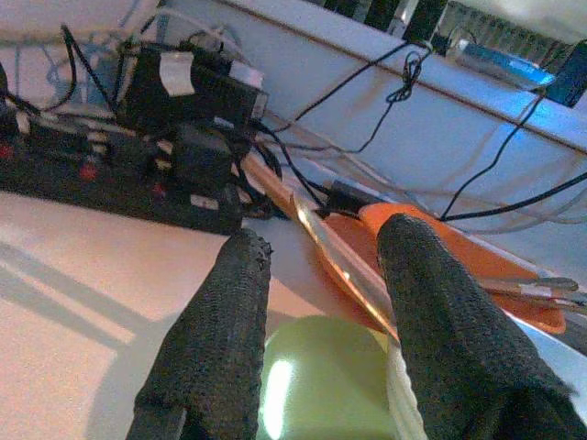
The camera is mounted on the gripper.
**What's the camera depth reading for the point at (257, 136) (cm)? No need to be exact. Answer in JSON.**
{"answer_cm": 56}

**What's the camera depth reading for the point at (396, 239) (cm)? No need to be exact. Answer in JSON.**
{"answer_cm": 9}

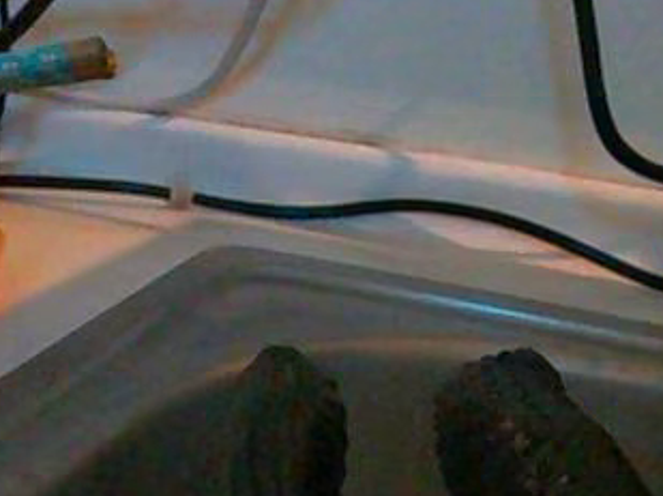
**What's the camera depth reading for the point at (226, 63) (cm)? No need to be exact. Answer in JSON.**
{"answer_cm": 40}

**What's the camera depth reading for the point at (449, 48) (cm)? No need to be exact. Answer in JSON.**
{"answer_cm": 37}

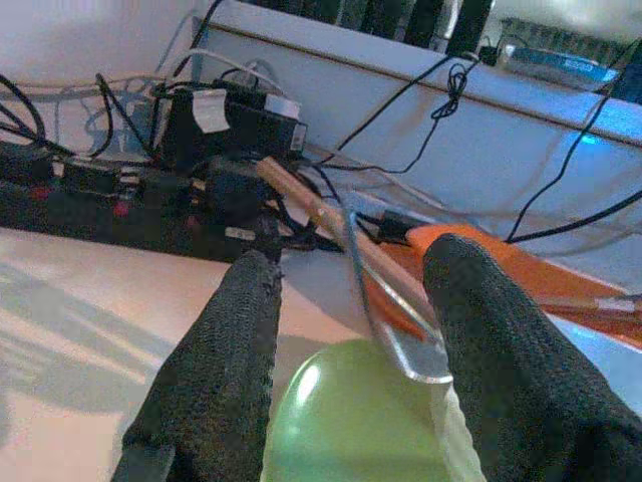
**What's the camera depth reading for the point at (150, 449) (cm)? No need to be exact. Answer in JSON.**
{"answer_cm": 5}

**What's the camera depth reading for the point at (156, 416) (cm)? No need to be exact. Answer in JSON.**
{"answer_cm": 6}

